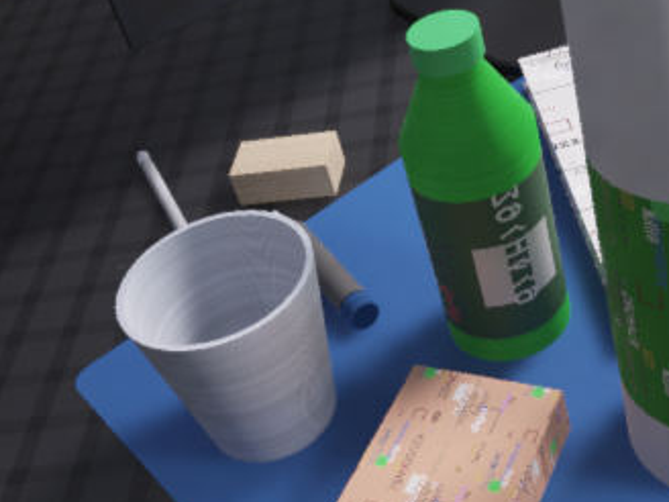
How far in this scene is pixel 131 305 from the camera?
1.743 ft

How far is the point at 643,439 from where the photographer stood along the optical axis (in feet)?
1.56

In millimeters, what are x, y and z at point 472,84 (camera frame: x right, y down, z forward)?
(56, -68, 481)

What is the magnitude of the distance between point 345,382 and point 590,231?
0.14 meters

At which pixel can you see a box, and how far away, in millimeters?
[451,478], 479 millimeters

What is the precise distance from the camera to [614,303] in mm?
438

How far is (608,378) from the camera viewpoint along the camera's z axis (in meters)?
0.53

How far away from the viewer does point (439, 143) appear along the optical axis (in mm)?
489

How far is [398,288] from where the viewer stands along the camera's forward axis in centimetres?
61.8

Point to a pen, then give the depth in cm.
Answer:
[162, 190], 73.5 cm

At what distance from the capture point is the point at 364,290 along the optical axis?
1.980 feet

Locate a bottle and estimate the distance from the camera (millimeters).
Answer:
(482,194), 495 millimeters

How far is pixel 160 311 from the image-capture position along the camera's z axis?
551mm

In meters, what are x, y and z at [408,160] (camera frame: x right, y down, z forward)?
(0.032, -0.039, 0.503)

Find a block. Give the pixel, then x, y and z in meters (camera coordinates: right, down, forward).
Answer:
(288, 168), at (-0.027, -0.048, 0.690)
